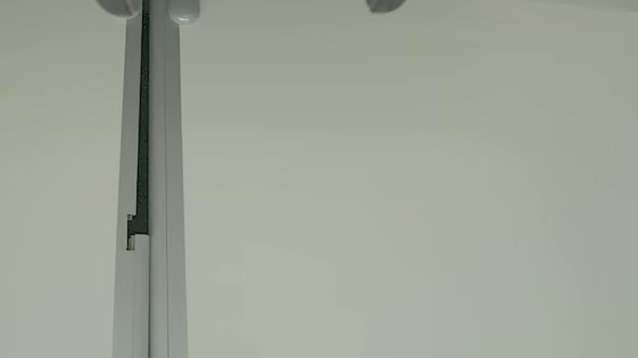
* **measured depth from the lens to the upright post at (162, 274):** 57.5 cm
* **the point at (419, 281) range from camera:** 68.6 cm
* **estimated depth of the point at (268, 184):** 64.1 cm
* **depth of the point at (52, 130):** 55.5 cm
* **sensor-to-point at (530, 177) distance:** 79.7 cm
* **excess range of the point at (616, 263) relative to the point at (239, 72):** 15.3 cm
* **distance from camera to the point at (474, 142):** 77.7 cm
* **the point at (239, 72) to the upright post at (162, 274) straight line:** 24.3 cm
